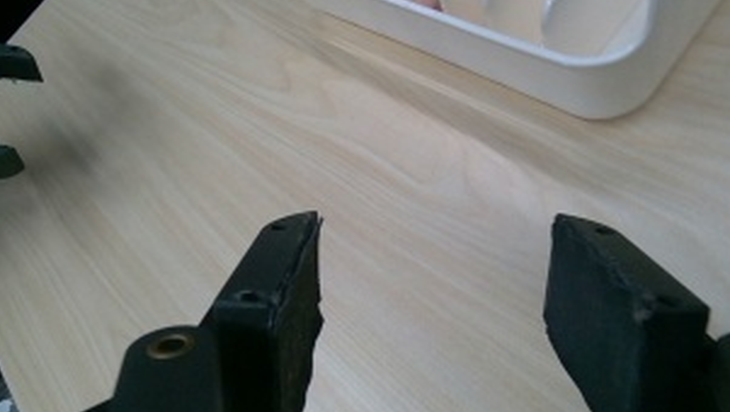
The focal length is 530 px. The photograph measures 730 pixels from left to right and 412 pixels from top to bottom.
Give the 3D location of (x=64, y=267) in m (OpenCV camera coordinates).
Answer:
(-0.187, 0.039, 0.333)

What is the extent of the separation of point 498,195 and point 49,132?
0.352m

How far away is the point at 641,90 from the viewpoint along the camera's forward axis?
7.67 inches

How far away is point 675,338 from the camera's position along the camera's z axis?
0.221 feet

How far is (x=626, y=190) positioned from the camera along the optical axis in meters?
0.202

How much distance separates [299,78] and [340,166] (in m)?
0.071

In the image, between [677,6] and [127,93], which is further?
[127,93]

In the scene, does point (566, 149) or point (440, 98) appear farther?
point (440, 98)

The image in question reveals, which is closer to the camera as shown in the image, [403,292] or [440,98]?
[403,292]

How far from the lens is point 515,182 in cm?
22.4

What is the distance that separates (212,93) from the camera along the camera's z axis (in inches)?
13.33

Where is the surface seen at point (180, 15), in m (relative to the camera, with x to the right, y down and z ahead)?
(-0.135, -0.140, 0.392)

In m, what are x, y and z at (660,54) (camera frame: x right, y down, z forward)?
(0.106, -0.054, 0.184)

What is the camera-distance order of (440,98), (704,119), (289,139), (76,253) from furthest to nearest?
(76,253) → (289,139) → (440,98) → (704,119)

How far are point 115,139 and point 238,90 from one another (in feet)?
0.339

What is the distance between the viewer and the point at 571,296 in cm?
9.0

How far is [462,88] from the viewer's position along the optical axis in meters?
0.256

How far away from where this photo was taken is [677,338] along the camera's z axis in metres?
0.067

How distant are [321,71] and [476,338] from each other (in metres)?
0.176

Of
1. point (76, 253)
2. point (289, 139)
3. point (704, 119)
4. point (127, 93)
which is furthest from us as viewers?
point (127, 93)

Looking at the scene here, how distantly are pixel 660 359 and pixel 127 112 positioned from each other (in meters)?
0.375

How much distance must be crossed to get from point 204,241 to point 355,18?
14.6 centimetres

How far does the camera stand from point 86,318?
30.6 centimetres
